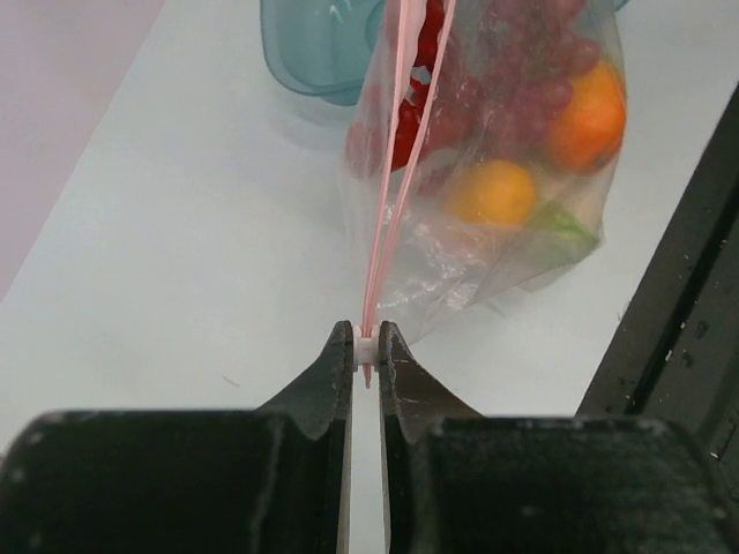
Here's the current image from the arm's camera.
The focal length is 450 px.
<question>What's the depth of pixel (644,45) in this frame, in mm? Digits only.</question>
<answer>424</answer>
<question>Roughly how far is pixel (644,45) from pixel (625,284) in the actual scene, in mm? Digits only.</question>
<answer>232</answer>
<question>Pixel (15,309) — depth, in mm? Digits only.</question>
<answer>606</answer>
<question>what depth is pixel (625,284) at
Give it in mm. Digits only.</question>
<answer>390</answer>
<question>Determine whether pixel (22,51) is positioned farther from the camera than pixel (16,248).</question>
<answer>No.</answer>
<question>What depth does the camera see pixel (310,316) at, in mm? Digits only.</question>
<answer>474</answer>
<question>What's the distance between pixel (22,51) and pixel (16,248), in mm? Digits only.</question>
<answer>251</answer>
